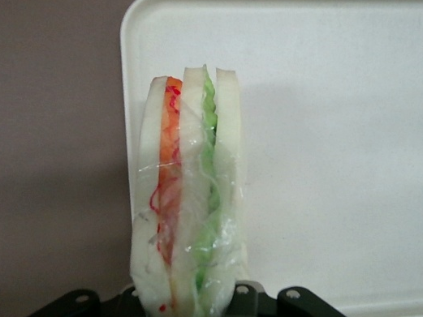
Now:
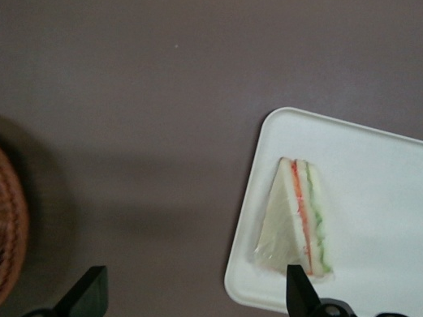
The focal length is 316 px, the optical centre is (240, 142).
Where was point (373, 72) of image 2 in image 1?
out of view
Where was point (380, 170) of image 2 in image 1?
[348, 61]
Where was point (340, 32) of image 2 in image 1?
out of view
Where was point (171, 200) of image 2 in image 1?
[6, 205]
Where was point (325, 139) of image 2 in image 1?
[240, 30]
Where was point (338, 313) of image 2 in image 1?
on the gripper
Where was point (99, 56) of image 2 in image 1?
out of view
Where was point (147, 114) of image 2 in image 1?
out of view
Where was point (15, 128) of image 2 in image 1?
out of view
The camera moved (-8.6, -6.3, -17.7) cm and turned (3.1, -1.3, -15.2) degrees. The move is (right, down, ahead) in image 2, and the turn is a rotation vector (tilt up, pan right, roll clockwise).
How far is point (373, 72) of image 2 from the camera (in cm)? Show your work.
In image 1: out of view, so can't triangulate
Estimated depth ≈ 41.7 cm
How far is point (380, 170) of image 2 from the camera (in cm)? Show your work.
In image 1: (348, 61)
Lens distortion: small
Without the rotation = (348, 61) rotated by (-3.1, 1.3, 15.2) degrees = (370, 110)
Shift in y = 110 - 170 = -60 px
Pixels from centre = 110 - 142 = -32 px
Depth = (focal length * move down - pixels from centre * move ahead) / shift = (316 * (-6.3) - (-32) * (-17.7)) / (-60) = (-1990.8 - 566.4) / (-60) = -2557.2 / (-60) = 42.6 cm
